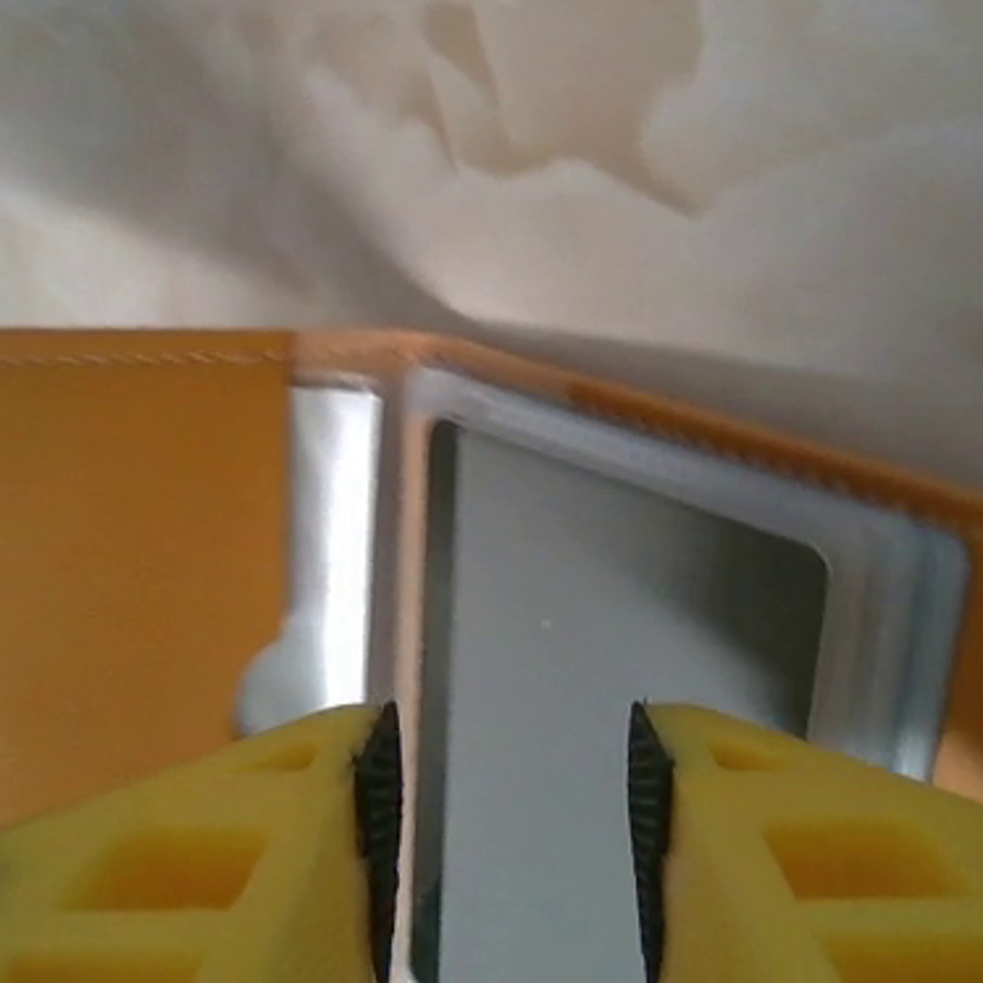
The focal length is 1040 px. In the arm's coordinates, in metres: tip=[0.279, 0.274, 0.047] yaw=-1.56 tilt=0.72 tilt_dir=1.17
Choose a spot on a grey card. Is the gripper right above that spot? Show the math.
Grey card: pixel (590, 590)
Spot straight below the gripper: (690, 632)
Error right in the image: about -0.014 m
Error up in the image: about 0.001 m
Image right, in the arm's axes = (cos(yaw), sin(yaw)) = (cos(-1.56), sin(-1.56)) = (0.011, -1.000)
Image up, in the arm's axes = (-sin(yaw), cos(yaw)) = (1.000, 0.011)
Move = error right * image right + error up * image up = -0.014 * (0.011, -1.000) + 0.001 * (1.000, 0.011) = (0.001, 0.014) m
New position = tip + move = (0.279, 0.274) + (0.001, 0.014) = (0.280, 0.288) m
Distance to move = sqrt(0.001^2 + 0.014^2) = 0.014 m
Lined up (within 0.02 m)? 0.014 < 0.02, so yes
